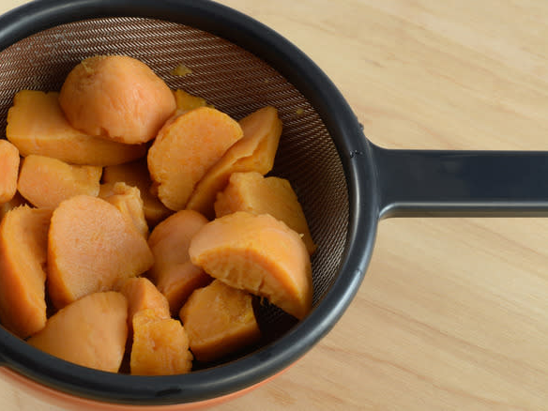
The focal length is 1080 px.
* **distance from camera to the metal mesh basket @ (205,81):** 0.504m
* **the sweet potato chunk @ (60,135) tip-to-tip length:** 0.061m
